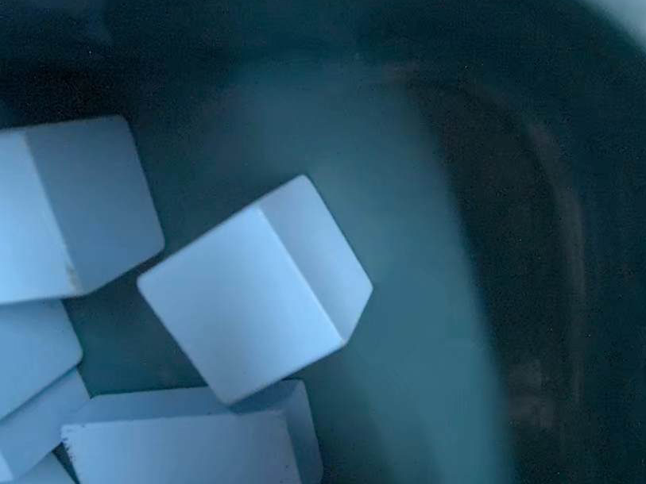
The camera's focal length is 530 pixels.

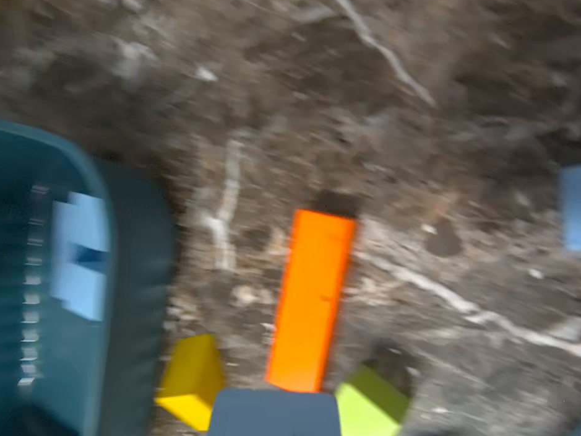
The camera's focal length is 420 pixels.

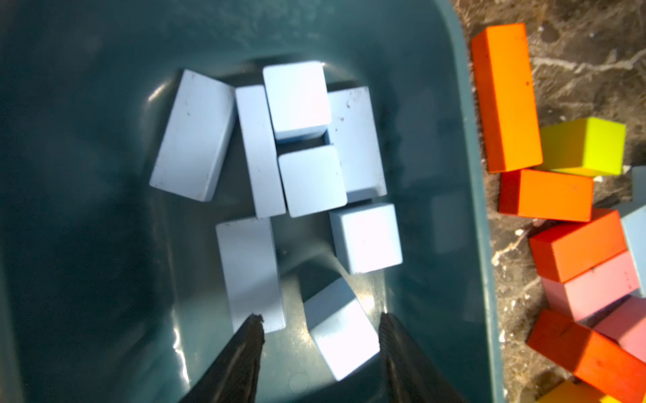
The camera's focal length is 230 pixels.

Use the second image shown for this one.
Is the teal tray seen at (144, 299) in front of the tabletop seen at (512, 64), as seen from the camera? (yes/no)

no

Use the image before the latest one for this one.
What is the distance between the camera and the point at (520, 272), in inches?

approx. 7.2 inches

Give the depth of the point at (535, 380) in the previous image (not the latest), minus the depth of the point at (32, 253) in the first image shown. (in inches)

2.6 inches

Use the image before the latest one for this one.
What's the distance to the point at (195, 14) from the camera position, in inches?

approx. 10.2 inches

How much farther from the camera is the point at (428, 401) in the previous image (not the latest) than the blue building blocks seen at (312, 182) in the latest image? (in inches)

3.3 inches

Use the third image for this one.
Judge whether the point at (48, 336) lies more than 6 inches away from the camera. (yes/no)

no

